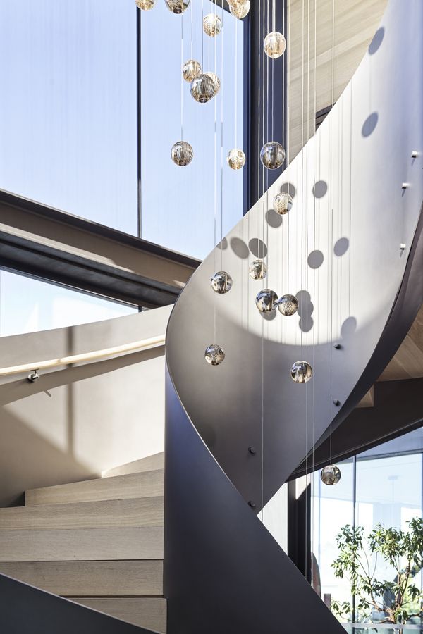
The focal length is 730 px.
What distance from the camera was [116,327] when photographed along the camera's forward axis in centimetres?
455

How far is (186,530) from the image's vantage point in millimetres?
2641

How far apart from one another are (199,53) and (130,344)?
10.9ft

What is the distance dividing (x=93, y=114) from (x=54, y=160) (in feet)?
1.88

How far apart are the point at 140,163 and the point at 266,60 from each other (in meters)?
2.02

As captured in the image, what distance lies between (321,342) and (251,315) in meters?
0.48

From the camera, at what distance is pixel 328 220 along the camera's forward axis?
12.4 feet

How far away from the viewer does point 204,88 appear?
2.53 metres

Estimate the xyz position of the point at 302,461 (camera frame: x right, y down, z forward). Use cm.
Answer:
(47, 75, 379)

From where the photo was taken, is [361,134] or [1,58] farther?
[1,58]

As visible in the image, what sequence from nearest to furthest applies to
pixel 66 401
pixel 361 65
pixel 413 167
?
pixel 413 167 < pixel 361 65 < pixel 66 401

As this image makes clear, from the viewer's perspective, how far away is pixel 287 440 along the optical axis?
12.4ft

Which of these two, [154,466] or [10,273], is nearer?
[154,466]

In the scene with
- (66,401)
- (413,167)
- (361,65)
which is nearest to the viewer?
(413,167)

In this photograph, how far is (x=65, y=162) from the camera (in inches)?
217

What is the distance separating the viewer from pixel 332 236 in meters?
3.73

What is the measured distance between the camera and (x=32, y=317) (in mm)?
5160

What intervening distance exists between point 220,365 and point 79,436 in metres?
1.16

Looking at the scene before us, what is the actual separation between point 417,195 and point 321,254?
0.83 metres

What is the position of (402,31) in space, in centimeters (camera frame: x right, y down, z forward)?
(83, -124, 315)

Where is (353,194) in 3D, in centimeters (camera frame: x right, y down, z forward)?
(70, -60, 358)

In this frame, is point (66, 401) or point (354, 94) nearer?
point (354, 94)

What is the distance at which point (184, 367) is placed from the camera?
150 inches
